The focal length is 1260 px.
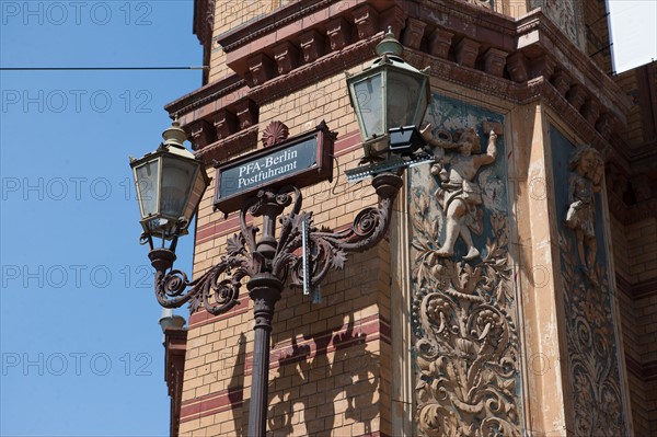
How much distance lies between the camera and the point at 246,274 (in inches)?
435

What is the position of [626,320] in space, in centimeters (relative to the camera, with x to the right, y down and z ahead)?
(369, 126, 1559)

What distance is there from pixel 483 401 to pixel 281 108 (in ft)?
13.5

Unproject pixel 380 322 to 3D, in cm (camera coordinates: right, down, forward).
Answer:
(49, 99, 1195)

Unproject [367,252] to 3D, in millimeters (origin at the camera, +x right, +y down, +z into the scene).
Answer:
(382, 333, 12367)

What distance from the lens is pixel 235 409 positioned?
42.8 feet

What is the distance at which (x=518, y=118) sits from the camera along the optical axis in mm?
14000

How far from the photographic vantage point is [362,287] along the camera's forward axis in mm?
12219

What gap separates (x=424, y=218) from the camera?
1291 cm

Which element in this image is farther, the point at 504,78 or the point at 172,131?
the point at 504,78

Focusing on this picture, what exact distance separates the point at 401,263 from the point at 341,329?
0.92 m

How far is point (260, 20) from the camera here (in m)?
14.2

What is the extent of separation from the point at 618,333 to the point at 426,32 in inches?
158

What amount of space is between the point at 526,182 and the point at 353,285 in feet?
8.33

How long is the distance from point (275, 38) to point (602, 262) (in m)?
4.53

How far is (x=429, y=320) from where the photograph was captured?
40.6 feet

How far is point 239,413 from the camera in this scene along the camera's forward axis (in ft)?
42.6

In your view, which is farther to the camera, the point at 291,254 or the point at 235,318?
the point at 235,318

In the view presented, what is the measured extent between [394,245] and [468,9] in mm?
3025

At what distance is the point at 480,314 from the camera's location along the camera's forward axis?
1266 centimetres
